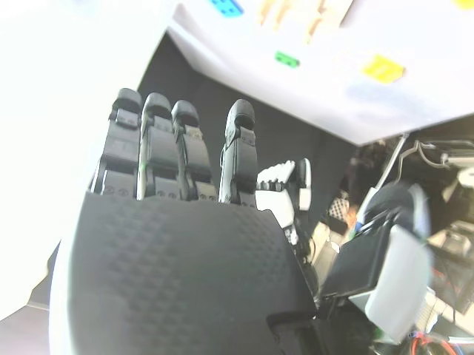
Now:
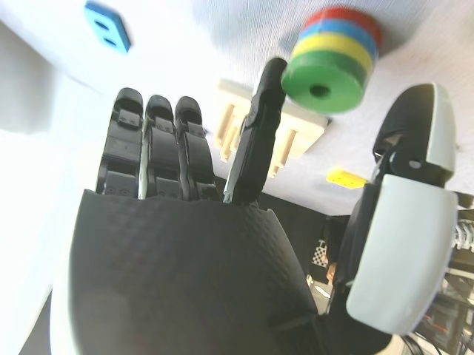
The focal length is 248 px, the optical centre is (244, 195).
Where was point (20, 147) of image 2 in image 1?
[65, 23]
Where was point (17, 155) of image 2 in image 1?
[63, 31]
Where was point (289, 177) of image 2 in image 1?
[323, 81]
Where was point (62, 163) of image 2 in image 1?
[103, 46]
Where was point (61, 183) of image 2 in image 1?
[102, 69]
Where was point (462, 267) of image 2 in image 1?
out of view
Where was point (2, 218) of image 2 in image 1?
[51, 96]
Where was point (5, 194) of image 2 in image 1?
[53, 72]
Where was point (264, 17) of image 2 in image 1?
out of view
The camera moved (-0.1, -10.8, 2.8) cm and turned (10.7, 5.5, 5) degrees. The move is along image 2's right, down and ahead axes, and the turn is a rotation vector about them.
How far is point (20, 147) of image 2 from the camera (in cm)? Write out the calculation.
Same point in image 1: (65, 23)
Lens distortion: too large to triangulate
Depth by eye ~ 38.0 cm
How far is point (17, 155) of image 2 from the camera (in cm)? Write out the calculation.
Same point in image 1: (63, 31)
Lens distortion: too large to triangulate
Depth by eye ~ 38.2 cm
